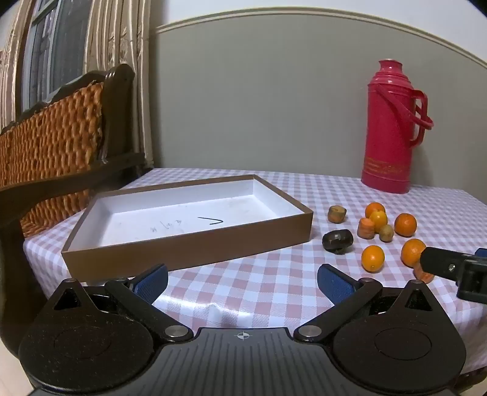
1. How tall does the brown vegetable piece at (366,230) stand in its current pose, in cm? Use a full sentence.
In this pose, the height of the brown vegetable piece at (366,230) is 2.4 cm.
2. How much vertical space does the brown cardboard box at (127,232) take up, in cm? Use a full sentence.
The brown cardboard box at (127,232) stands 4.5 cm high.
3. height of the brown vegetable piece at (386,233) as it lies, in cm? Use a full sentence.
The brown vegetable piece at (386,233) stands 2.2 cm high.
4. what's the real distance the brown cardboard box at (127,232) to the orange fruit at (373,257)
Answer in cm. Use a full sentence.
As the crow flies, the brown cardboard box at (127,232) to the orange fruit at (373,257) is 35.3 cm.
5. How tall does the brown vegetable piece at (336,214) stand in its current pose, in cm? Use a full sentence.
The brown vegetable piece at (336,214) rises 2.1 cm from the table.
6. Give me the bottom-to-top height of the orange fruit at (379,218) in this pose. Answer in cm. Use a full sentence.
In this pose, the height of the orange fruit at (379,218) is 3.1 cm.
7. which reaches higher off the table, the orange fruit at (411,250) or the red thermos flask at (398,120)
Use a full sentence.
Of the orange fruit at (411,250) and the red thermos flask at (398,120), the red thermos flask is taller.
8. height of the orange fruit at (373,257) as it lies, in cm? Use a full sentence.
In this pose, the height of the orange fruit at (373,257) is 2.6 cm.
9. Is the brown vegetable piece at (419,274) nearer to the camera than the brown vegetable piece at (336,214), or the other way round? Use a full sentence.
Of the brown vegetable piece at (419,274) and the brown vegetable piece at (336,214), the one nearer the lens is the brown vegetable piece at (419,274).
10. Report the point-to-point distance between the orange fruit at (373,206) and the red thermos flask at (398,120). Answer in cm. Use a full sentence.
The red thermos flask at (398,120) lies at a distance from the orange fruit at (373,206) of about 28.6 cm.
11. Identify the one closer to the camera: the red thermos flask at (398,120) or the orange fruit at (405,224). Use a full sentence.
Between the orange fruit at (405,224) and the red thermos flask at (398,120), the nearer to the camera turns out to be the orange fruit.
